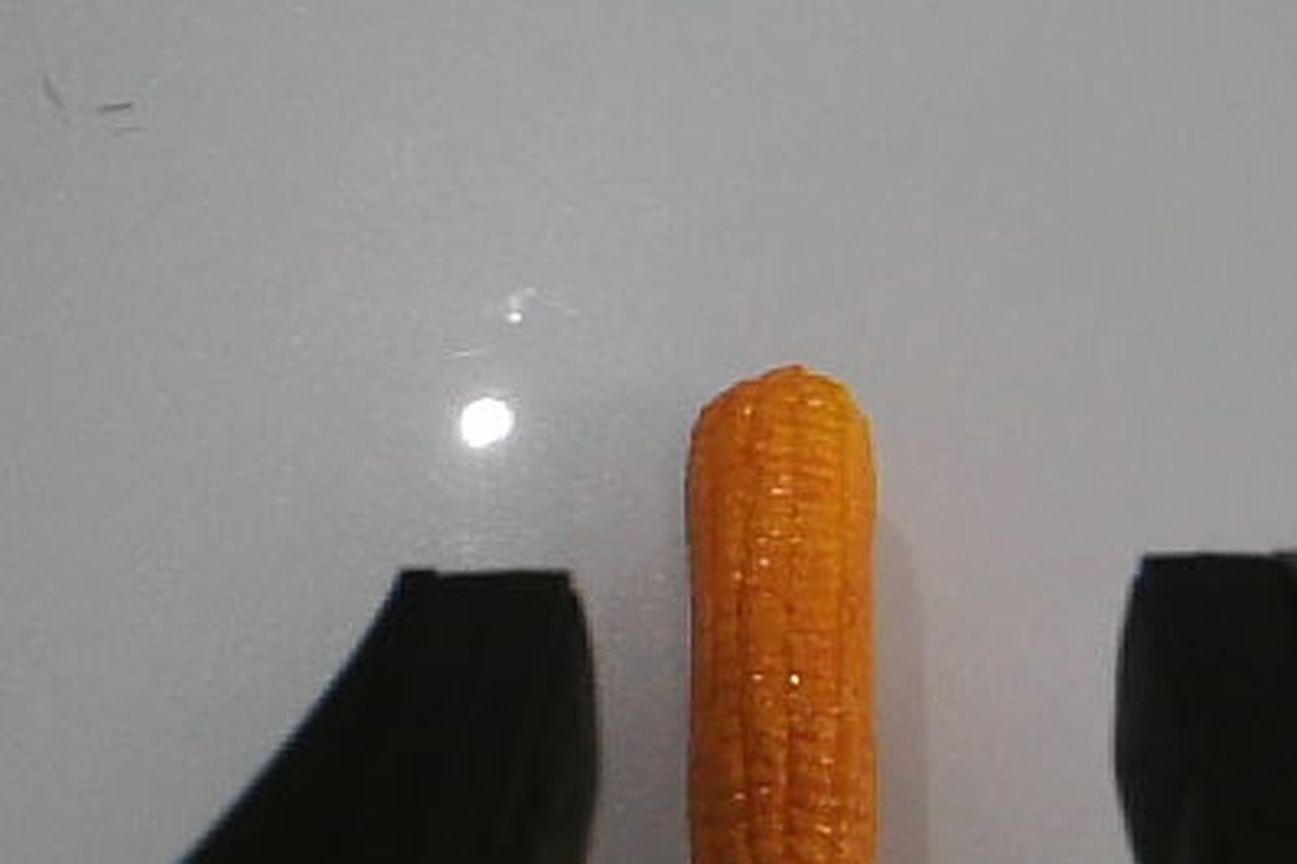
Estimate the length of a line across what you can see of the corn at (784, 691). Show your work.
Real span: about 3.7 cm
Opposite edges: (692, 691), (871, 691)
Span in pixels = 871 - 692 = 179 px
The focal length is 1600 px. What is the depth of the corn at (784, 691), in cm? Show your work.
Distance from the camera = focal length * real span / span in pixels = 1600 * 3.7 / 179 = 33.1 cm
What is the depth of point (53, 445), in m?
0.409
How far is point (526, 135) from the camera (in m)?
0.468
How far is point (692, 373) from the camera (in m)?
0.421
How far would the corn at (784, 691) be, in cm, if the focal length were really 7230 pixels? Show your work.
Distance from the camera = focal length * real span / span in pixels = 7230 * 3.7 / 179 = 149.4 cm
